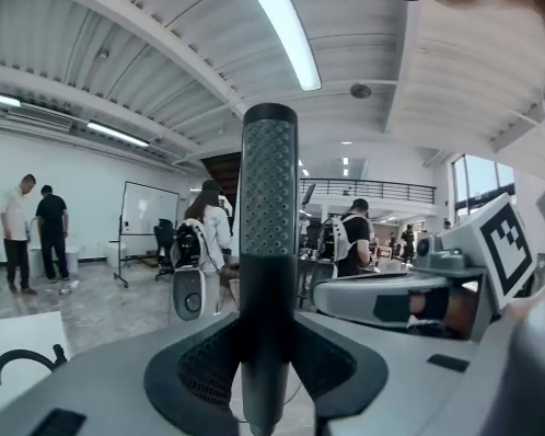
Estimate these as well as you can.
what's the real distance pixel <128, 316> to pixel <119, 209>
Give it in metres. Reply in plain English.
Pixel <128, 316> and pixel <119, 209> are 2.91 meters apart.

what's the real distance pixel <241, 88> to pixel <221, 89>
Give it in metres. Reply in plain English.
Pixel <241, 88> and pixel <221, 89> are 0.28 meters apart.

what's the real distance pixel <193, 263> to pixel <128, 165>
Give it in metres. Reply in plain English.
Pixel <193, 263> and pixel <128, 165> are 3.72 meters apart.

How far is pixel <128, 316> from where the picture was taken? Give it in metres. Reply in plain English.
From the viewpoint of this photo, pixel <128, 316> is 1.32 meters away.

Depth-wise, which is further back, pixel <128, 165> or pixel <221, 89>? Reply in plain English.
Ranking pixel <128, 165> and pixel <221, 89> by depth, the farther comes out as pixel <128, 165>.

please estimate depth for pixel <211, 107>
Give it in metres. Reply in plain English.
The distance between the lens and pixel <211, 107> is 2.20 meters.

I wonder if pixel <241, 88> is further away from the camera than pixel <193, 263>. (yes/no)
Yes

